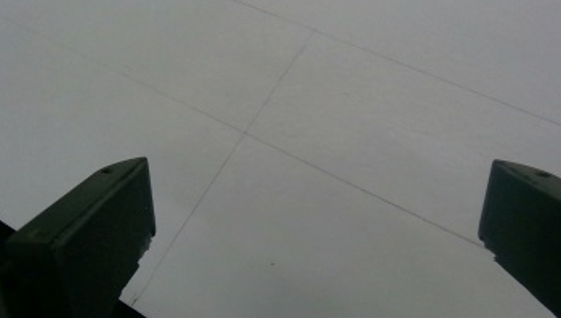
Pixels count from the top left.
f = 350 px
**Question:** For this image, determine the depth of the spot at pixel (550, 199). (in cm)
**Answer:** 7.4 centimeters

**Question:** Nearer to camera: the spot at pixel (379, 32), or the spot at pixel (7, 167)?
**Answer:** the spot at pixel (7, 167)

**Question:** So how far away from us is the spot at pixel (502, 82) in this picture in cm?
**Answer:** 22.1 centimeters

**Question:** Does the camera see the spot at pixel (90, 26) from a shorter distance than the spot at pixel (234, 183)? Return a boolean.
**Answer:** false

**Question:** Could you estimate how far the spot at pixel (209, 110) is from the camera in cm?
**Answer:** 21.8 centimeters

